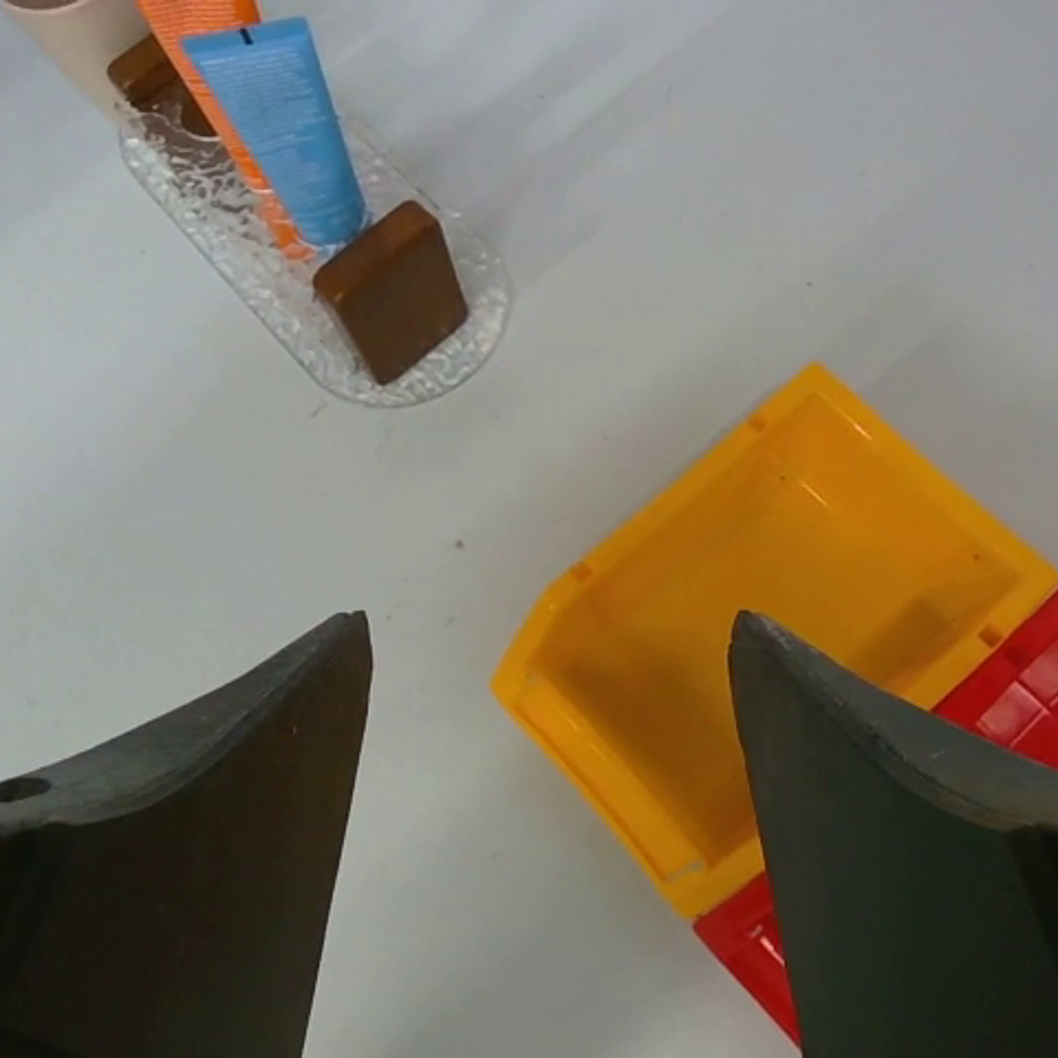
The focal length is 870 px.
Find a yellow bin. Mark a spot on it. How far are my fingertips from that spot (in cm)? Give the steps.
Where the fingertips would meet: pixel (547, 631), depth ≈ 14.9 cm
Yellow bin: pixel (816, 523), depth ≈ 39.0 cm
Forward = object depth - fingertip depth = 39.0 - 14.9 = 24.1 cm
Right of the fingertips ≈ 12.0 cm
Down from the fingertips ≈ -2.2 cm
Distance = √(forward² + right² + down²) = √(24.1² + 12.0² + (-2.2)²) = 27.0 cm
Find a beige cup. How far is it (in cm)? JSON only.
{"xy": [82, 34], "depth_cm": 40.4}
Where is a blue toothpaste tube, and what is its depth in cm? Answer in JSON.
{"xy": [263, 71], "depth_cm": 30.9}
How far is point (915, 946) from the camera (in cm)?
7.5
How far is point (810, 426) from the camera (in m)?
0.349
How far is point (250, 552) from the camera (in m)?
0.418
